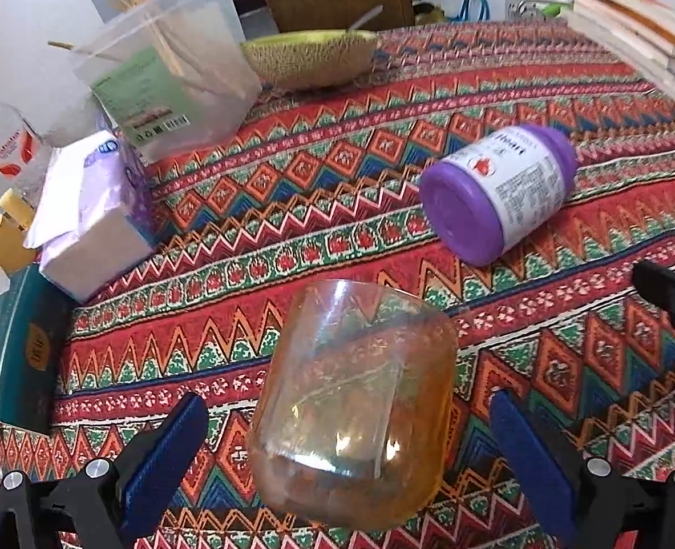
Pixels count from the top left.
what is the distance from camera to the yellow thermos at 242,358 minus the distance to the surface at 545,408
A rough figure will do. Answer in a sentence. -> This photo doesn't show any yellow thermos.
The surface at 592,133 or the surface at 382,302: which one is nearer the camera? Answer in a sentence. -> The nearer to the camera, of the surface at 592,133 and the surface at 382,302, is the surface at 382,302.
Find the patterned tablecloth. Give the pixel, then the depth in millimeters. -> 328,209, 249 mm
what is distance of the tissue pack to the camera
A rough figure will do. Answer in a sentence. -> In this image, the depth of the tissue pack is roughly 222 mm.
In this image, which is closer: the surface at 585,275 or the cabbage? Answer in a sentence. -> I can't find the cabbage in this picture.
